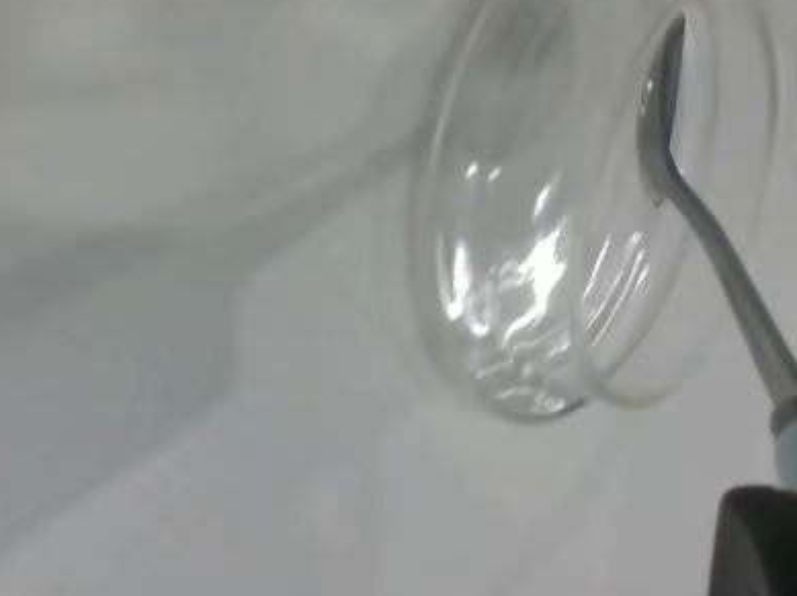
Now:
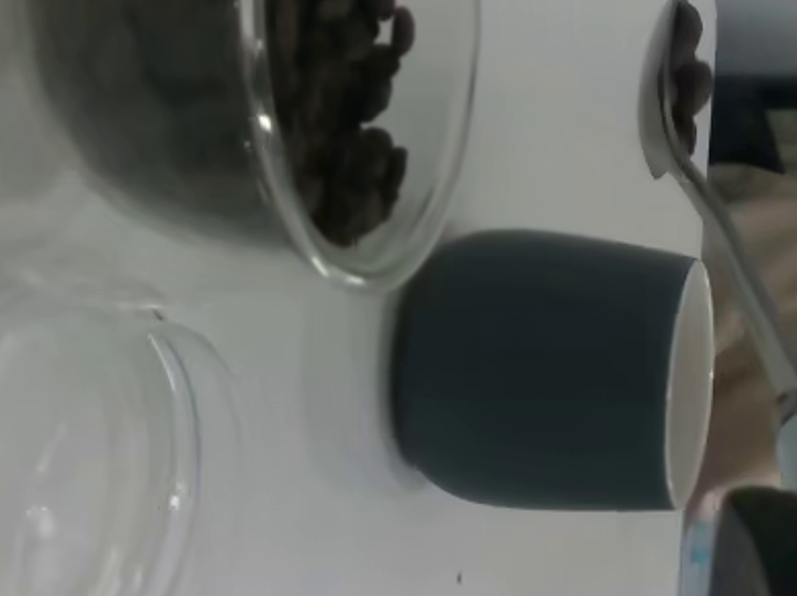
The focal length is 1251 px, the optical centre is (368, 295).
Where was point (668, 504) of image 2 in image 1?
out of view
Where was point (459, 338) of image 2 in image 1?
out of view
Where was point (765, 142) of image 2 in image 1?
out of view
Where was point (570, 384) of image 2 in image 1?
out of view
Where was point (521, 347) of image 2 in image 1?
out of view
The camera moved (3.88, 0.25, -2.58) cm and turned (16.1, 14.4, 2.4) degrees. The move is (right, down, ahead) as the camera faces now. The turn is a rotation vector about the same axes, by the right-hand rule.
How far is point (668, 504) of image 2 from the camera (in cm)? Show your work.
In image 1: out of view, so can't triangulate
Depth by eye ~ 37.2 cm
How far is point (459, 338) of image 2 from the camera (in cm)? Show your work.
In image 1: out of view, so can't triangulate
Depth by eye ~ 38.7 cm
